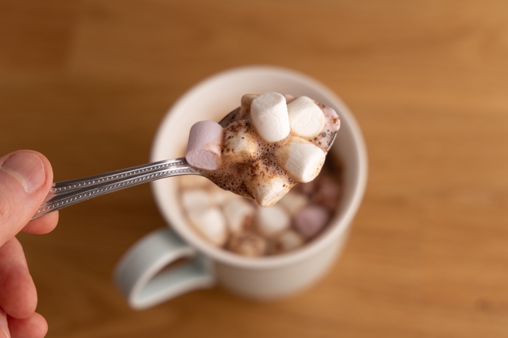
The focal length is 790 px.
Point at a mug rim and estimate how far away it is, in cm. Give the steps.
Pixel: (337, 219)
Endpoints: (263, 65), (268, 268)
Apparent span = sqrt((268 - 263)^2 + (268 - 65)^2) = 203 px
True span: about 8.0 cm
Depth = focal length * true span / apparent span = 790 * 8.0 / 203 = 31.1 cm
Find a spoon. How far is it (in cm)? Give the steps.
Pixel: (120, 178)
Endpoints: (32, 219), (334, 135)
Apparent span = sqrt((334 - 32)^2 + (219 - 135)^2) = 313 px
True span: about 9.8 cm
Depth = focal length * true span / apparent span = 790 * 9.8 / 313 = 24.7 cm
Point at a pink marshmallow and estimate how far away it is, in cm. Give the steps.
Pixel: (204, 145)
Endpoints: (202, 169), (207, 121)
Apparent span = sqrt((207 - 202)^2 + (169 - 121)^2) = 48 px
True span: about 1.5 cm
Depth = focal length * true span / apparent span = 790 * 1.5 / 48 = 24.7 cm
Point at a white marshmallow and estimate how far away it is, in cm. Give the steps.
Pixel: (270, 117)
Endpoints: (265, 93), (277, 141)
Apparent span = sqrt((277 - 265)^2 + (141 - 93)^2) = 49 px
True span: about 1.5 cm
Depth = focal length * true span / apparent span = 790 * 1.5 / 49 = 24.2 cm
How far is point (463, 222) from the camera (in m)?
0.38
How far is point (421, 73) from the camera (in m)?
0.40
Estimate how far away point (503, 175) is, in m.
0.39
